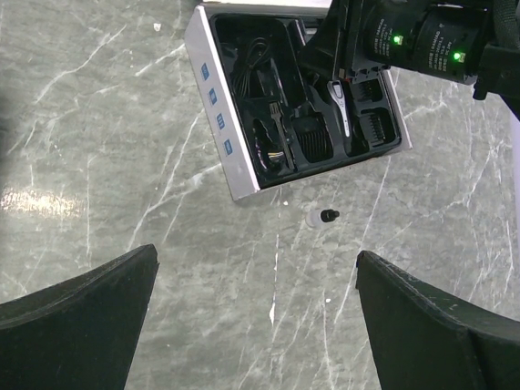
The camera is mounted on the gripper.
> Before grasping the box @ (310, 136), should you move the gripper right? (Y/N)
Y
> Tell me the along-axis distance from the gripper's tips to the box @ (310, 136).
272 mm
